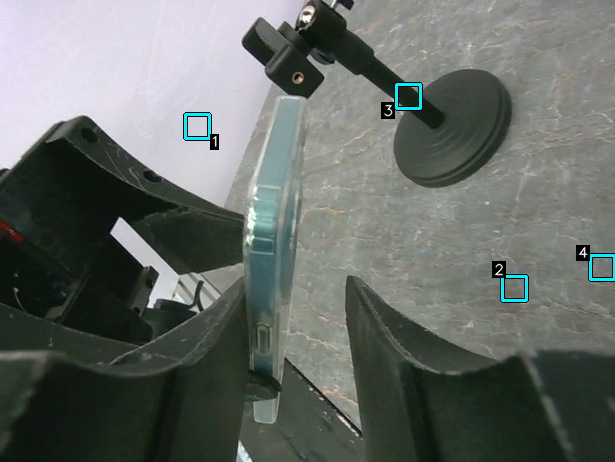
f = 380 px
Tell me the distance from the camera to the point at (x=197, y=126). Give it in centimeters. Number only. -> 73.1
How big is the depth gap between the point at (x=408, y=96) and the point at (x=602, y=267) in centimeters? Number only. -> 7.9
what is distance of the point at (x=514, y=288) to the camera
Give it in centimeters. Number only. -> 26.2
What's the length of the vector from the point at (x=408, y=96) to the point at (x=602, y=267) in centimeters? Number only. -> 18.1
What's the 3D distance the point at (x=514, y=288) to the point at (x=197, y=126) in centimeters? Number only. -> 63.9
